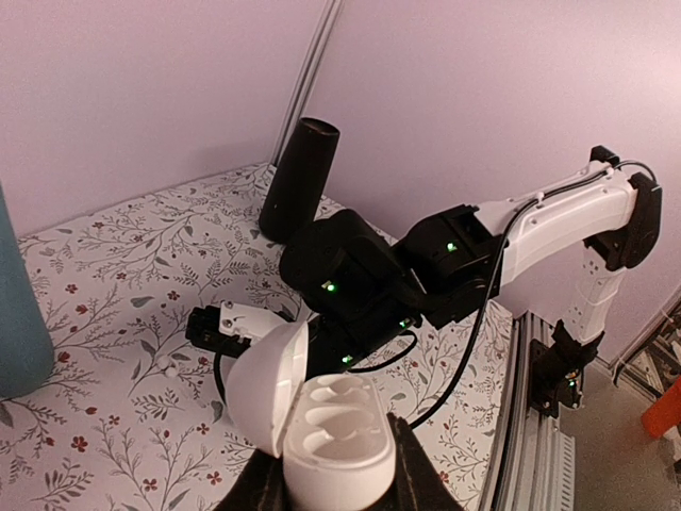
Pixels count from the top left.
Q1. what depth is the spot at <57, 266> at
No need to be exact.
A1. It's 40 cm away.

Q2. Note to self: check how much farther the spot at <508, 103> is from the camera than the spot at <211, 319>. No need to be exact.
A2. The spot at <508, 103> is 36 cm farther back.

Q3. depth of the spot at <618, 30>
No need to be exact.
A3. That's 46 cm.

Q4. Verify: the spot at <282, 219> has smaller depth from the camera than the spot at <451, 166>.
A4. yes

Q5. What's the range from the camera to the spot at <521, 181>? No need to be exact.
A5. 68 cm or so.

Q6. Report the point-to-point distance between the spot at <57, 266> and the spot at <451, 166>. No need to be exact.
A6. Best guess: 75 cm.

